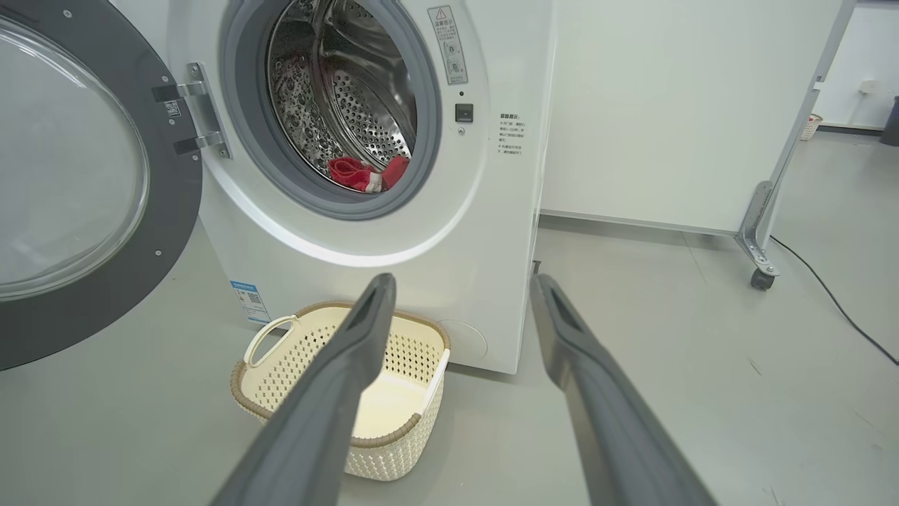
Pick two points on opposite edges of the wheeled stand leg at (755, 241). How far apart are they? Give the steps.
Real size: about 24.0 cm
Edges: (753, 195), (759, 289)
Size in the image = sqrt((759 - 753)^2 + (289 - 195)^2) = 94 px
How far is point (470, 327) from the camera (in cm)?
54.7
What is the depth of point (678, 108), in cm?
80.0
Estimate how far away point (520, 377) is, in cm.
61.1
